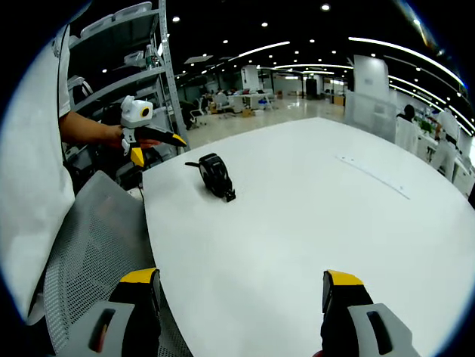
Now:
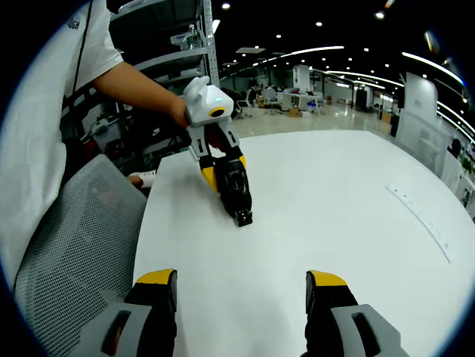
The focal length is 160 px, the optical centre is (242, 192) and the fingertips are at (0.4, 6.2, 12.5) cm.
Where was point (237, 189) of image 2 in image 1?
[221, 174]
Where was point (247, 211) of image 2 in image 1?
[231, 190]
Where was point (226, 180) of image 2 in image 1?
[211, 170]
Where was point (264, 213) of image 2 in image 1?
[241, 204]
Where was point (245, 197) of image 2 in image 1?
[226, 181]
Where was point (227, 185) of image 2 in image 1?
[213, 173]
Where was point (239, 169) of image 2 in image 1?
[219, 161]
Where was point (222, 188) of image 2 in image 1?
[209, 177]
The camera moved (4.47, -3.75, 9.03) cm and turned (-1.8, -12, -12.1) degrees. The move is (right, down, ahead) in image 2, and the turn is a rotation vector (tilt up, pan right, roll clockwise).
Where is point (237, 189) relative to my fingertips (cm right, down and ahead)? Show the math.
Same point in image 1: (221, 174)
Lens distortion: small
With the camera's turn undone = (221, 174) rotated by (1.8, 12, 12.1) degrees = (259, 168)
Shift in x = 259 - 237 = 22 px
Pixels from centre = 259 - 242 = 17 px
Depth = (focal length × move right - pixels from centre × move ahead) / shift = (160 × 4.47 - 17 × 9.03) / 22 = (715.2 - 153.51) / 22 = 561.69 / 22 = 25.5 cm
Right of the camera = (x - centre x) × depth / focal length = (237 - 242) × 25.5 / 160 = -0.8 cm
Down from the camera = (y - centre y) × depth / focal length = (189 - 192) × 25.5 / 160 = -0.5 cm
Offset = (right, down, depth) - fingertips = (-0.8, -0.5, 25.5) - (0.4, 6.2, 12.5) = (-1.2, -6.7, 13.0) cm
Between the fingers? no
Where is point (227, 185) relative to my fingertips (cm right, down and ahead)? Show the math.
Same point in image 1: (213, 173)
Lens distortion: small
With the camera's turn undone = (213, 173) rotated by (1.8, 12, 12.1) degrees = (252, 166)
Shift in x = 252 - 227 = 25 px
Pixels from centre = 252 - 242 = 10 px
Depth = (focal length × move right - pixels from centre × move ahead) / shift = (160 × 4.47 - 10 × 9.03) / 25 = (715.2 - 90.3) / 25 = 624.9 / 25 = 25.0 cm
Right of the camera = (x - centre x) × depth / focal length = (227 - 242) × 25.0 / 160 = -2.3 cm
Down from the camera = (y - centre y) × depth / focal length = (185 - 192) × 25.0 / 160 = -1.1 cm
Offset = (right, down, depth) - fingertips = (-2.3, -1.1, 25.0) - (0.4, 6.2, 12.5) = (-2.7, -7.3, 12.5) cm
Between the fingers? no
